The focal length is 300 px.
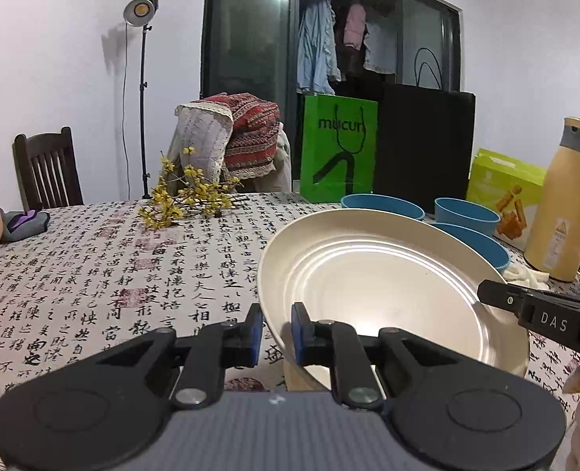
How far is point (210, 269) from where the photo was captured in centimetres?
42.2

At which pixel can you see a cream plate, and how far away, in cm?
[380,275], 22.6 cm

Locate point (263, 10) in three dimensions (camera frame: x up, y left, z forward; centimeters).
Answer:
(174.9, 18.2, 179.6)

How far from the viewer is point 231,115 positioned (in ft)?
3.676

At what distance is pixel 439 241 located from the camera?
0.245 metres

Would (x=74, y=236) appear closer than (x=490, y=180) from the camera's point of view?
Yes

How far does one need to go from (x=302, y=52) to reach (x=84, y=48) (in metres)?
2.115

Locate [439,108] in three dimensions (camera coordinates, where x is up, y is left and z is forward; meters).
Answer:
(0.330, -0.393, 0.649)

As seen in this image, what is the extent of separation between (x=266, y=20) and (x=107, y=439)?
2.479 meters

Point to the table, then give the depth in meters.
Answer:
(84,275), 0.372 meters

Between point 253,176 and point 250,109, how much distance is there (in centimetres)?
30.0

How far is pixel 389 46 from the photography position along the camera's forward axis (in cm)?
262.4

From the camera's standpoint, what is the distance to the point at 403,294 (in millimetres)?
214

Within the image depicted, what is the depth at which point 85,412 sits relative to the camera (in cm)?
4.3

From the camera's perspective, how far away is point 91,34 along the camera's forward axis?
3.497ft

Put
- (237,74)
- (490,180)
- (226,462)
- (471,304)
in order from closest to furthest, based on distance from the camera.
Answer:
(226,462), (471,304), (490,180), (237,74)

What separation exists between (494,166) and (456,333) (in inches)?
24.22

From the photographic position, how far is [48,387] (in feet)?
0.151

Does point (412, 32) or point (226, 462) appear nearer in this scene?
point (226, 462)
